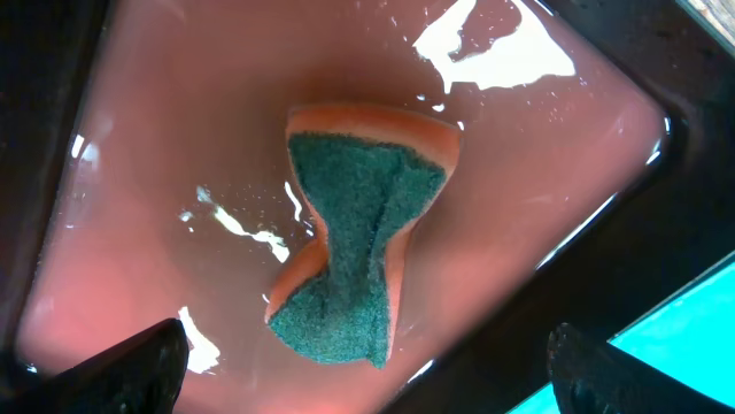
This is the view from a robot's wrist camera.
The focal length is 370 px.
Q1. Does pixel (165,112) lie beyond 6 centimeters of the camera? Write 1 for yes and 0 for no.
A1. 1

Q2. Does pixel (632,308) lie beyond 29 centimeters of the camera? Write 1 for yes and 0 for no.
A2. 0

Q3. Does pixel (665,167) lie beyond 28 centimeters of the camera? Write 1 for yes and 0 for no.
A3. 0

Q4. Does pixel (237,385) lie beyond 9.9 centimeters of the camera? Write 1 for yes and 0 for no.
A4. 1

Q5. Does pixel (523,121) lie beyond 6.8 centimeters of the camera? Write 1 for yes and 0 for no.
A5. 1

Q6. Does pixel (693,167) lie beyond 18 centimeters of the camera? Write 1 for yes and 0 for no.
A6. 0

